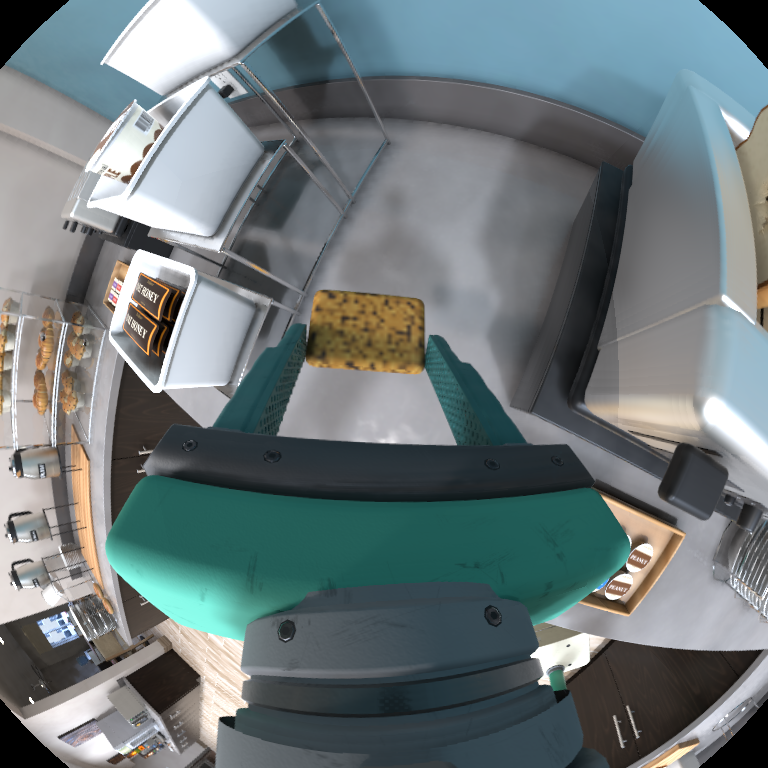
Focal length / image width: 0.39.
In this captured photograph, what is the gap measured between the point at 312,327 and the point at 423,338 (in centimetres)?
7.8

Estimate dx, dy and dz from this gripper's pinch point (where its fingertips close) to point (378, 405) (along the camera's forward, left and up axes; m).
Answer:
(0.185, -0.005, -0.056)

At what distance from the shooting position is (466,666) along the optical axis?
28mm

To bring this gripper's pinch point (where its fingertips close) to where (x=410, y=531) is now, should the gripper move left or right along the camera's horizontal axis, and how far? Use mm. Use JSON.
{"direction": "right", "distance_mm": 17}

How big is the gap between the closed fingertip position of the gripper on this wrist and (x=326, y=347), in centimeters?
2.8

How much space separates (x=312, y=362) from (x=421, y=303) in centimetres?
9.1

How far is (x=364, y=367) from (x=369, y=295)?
0.06m

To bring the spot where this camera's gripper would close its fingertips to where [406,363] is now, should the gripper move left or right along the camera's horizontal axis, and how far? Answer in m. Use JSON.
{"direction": "right", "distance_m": 0.027}

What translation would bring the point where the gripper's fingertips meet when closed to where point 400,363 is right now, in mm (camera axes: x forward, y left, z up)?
(-5, -23, -14)

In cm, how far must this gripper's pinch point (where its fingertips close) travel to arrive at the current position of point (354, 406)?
20.5

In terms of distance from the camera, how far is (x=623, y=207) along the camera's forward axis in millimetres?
165

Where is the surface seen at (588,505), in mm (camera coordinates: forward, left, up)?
(63, -55, -33)

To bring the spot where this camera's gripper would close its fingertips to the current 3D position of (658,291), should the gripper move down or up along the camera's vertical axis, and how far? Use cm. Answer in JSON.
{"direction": "up", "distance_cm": 1.8}

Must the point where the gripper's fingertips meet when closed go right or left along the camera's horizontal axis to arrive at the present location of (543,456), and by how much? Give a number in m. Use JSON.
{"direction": "right", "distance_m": 0.061}

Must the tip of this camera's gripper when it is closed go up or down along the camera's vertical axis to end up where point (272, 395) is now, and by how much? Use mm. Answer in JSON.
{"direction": "down", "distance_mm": 32}

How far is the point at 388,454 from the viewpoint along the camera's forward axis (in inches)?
3.03

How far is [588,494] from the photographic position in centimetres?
6.6

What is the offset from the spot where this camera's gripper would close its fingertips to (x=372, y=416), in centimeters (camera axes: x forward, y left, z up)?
(18.7, 0.3, -7.0)

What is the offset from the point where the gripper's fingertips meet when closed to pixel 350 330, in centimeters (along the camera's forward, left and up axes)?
(-0.4, 1.1, 0.9)

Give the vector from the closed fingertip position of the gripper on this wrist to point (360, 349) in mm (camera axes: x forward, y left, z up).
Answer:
(-7, 4, -4)
